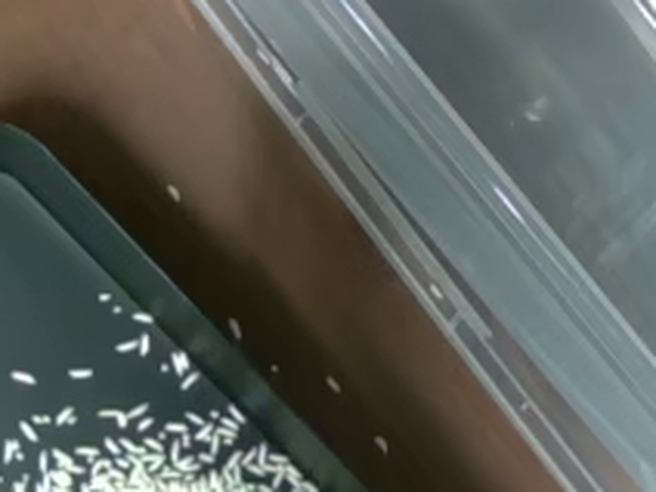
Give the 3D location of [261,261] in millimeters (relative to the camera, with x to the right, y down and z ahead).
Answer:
(-21, 4, 323)

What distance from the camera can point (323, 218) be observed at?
0.328 m

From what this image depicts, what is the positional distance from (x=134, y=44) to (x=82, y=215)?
0.190 ft

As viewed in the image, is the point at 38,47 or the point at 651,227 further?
the point at 651,227

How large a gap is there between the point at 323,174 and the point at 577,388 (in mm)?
110

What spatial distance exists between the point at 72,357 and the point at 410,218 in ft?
0.375

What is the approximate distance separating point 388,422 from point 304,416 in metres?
0.028

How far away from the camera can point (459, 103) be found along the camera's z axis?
340mm

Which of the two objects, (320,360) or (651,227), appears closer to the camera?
(320,360)

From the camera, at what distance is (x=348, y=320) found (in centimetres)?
32.9

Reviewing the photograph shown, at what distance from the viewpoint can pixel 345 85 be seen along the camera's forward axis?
0.294m

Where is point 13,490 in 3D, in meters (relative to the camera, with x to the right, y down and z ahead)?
(-0.090, 0.070, 0.298)

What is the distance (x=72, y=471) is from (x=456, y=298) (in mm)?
132

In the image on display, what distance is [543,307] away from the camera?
28.0 cm

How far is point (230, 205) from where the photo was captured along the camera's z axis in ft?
1.051

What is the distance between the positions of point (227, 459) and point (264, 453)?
0.038 feet

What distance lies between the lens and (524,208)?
23.6 centimetres

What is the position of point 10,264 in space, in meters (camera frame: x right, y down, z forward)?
(-0.093, 0.005, 0.300)

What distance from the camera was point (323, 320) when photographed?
1.073 feet

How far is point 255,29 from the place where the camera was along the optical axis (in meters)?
0.322
